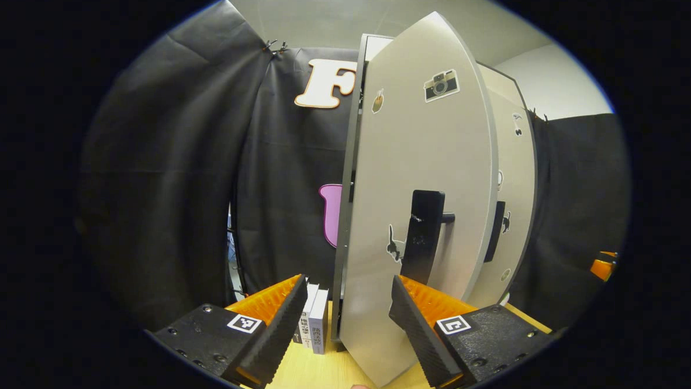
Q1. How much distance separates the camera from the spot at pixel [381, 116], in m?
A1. Depth: 0.258 m.

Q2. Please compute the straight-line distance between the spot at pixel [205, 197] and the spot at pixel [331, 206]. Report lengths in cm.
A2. Straight line: 45.5 cm.

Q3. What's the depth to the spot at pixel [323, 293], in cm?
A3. The depth is 48.8 cm.

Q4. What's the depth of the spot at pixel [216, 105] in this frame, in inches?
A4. I'd say 16.7 in.

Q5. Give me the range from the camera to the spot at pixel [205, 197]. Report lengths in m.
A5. 0.465 m or so.

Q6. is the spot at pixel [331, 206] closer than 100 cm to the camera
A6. yes

